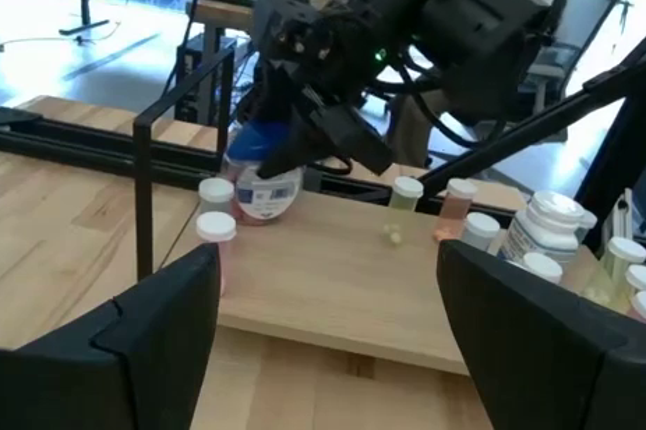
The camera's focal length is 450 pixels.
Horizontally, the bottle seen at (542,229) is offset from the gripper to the right.
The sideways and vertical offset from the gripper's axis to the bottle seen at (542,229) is 19.2 cm right and 10.2 cm down.
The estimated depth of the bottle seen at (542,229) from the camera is 35.9 cm.
